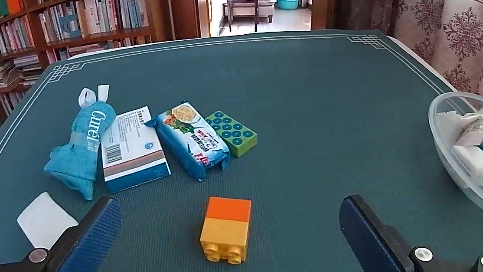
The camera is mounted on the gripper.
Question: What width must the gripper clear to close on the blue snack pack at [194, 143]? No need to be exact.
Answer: 5 cm

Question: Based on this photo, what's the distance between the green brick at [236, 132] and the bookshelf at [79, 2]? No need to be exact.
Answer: 131 cm

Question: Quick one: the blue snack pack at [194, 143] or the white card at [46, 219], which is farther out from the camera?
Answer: the blue snack pack

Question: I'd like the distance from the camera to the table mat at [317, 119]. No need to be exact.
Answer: 31 cm

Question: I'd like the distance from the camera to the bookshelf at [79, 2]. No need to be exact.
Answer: 112 cm

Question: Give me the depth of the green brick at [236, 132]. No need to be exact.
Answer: 28 cm

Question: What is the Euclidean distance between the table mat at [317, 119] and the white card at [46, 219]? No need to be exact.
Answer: 31 cm

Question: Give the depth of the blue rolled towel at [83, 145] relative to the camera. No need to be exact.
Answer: 23 cm

